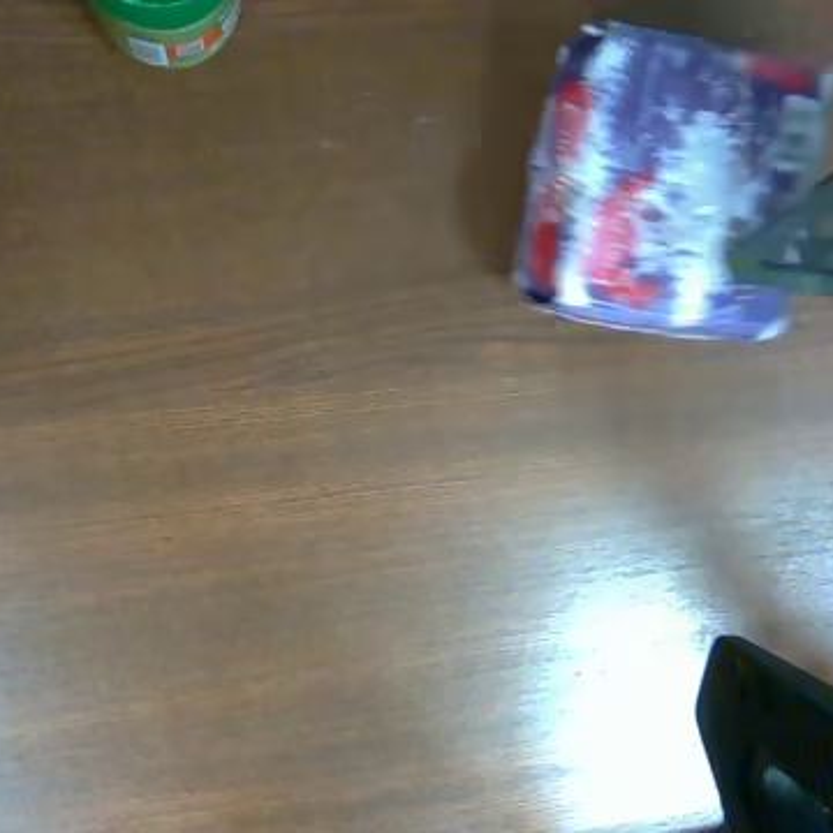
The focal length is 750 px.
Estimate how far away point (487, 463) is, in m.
0.41
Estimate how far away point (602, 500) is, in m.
0.42
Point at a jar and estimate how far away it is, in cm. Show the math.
Location: (172, 33)
Edges: (109, 34), (230, 34)
Apparent size = 230 − 109 = 121 px
Actual size ≈ 5.1 cm
Depth = focal length × actual size / apparent size = 750 × 5.1 / 121 = 31.6 cm
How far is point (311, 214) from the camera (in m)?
0.37
